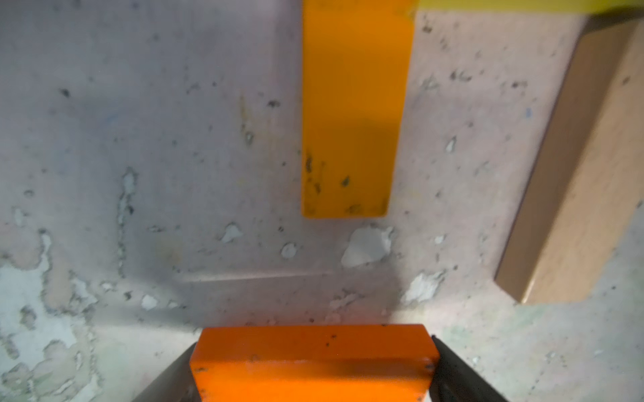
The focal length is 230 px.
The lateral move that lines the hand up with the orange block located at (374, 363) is 0.8 in to the right.
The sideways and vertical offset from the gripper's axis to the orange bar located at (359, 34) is 0.4 in to the right and 3.9 in up.
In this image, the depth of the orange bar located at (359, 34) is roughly 2.1 in.
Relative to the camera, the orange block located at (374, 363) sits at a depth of 3.0 in.
